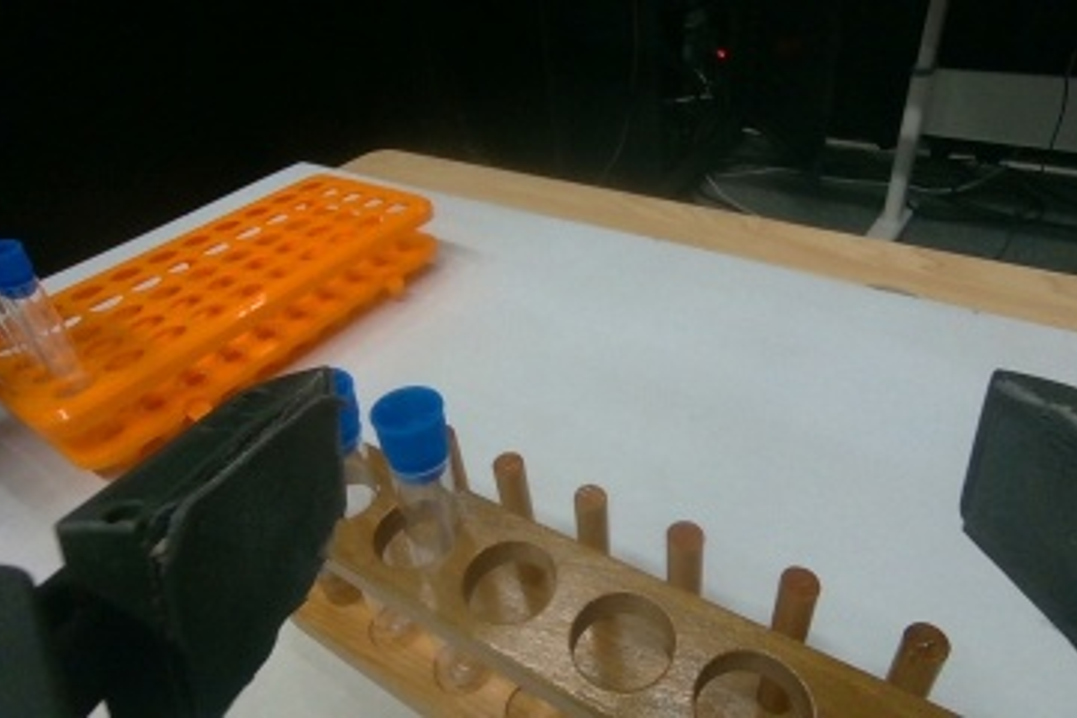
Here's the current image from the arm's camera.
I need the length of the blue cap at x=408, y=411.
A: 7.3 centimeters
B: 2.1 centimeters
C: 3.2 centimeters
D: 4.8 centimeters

B

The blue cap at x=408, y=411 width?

1.5 centimeters

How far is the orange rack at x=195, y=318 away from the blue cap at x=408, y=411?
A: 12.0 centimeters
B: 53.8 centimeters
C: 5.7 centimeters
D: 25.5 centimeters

D

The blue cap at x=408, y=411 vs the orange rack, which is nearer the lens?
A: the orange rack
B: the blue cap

B

